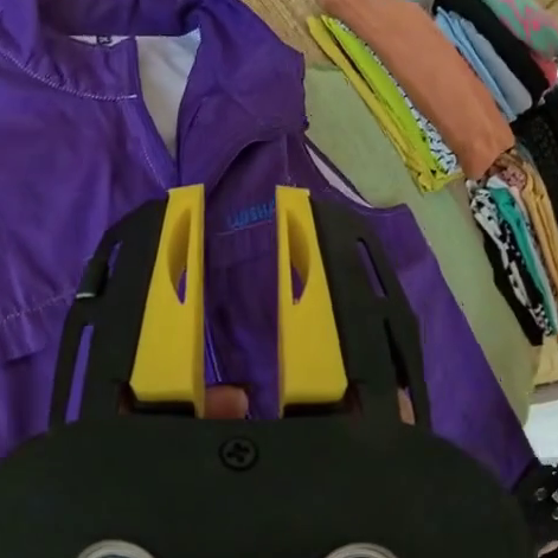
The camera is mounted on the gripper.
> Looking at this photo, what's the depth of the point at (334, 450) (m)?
0.056 m
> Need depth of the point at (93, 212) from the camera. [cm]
18.0 cm
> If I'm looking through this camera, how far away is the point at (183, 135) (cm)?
22.1 cm
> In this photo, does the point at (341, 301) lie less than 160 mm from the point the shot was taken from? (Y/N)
Y
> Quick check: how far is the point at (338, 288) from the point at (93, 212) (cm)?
16.3 cm
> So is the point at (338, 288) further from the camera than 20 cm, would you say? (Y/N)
N
